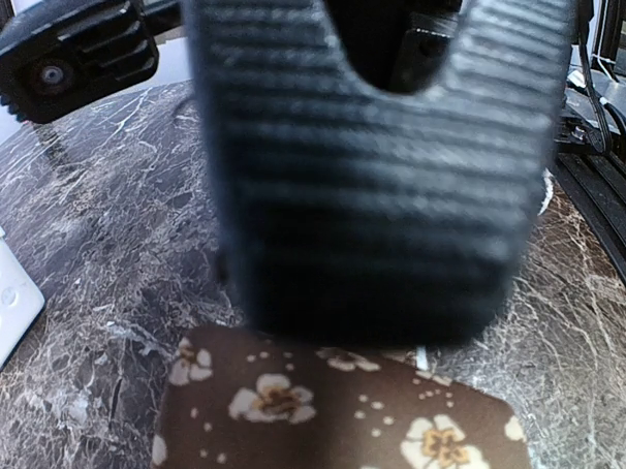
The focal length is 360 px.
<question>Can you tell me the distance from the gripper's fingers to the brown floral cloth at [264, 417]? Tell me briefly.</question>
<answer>The brown floral cloth at [264, 417] lies roughly 2.5 inches from the fingertips.</answer>
